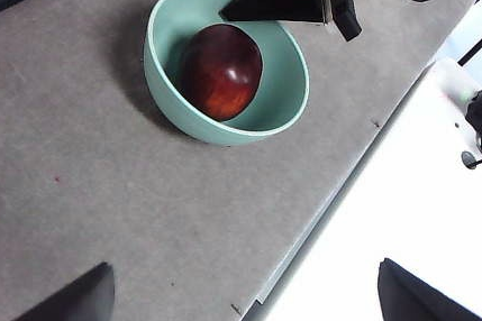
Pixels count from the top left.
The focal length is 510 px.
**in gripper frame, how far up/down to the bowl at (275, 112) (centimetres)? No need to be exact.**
3 centimetres down

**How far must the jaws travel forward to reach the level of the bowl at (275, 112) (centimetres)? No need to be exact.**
25 centimetres

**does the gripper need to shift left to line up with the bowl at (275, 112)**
No

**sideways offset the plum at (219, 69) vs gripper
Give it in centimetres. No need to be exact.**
2 centimetres left

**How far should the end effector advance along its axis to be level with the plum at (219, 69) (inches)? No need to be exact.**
9 inches

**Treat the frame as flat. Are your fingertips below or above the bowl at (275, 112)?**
Below

